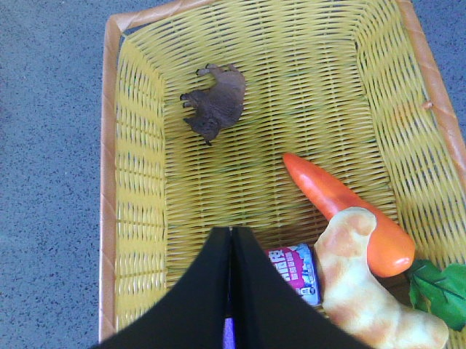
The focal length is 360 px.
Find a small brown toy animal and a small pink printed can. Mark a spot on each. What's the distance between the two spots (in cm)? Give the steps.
Small brown toy animal: pixel (217, 102), depth ~ 35.5 cm
Small pink printed can: pixel (295, 270), depth ~ 28.3 cm
Difference in the image plane ~ 16.1 cm
Depth difference = 35.5 - 28.3 = 7.2 cm
Straight-line distance = sqrt(difference in the image plane**2 + depth difference**2) = sqrt(16.1**2 + 7.2**2) = 17.6 cm
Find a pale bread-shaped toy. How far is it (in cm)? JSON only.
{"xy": [364, 279], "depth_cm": 27.0}
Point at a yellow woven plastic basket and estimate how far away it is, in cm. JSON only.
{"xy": [139, 182], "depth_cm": 32.4}
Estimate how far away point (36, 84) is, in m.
0.419
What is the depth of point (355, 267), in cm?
27.0
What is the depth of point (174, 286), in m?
0.078
